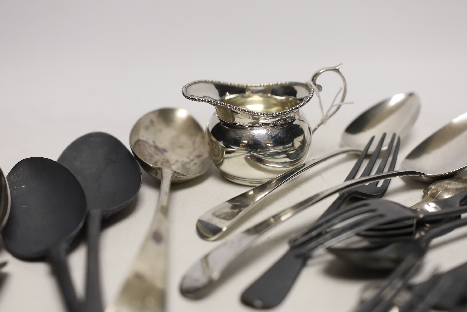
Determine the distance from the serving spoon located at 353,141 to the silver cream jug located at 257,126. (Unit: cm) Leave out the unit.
11.4
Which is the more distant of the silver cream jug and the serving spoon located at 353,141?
serving spoon
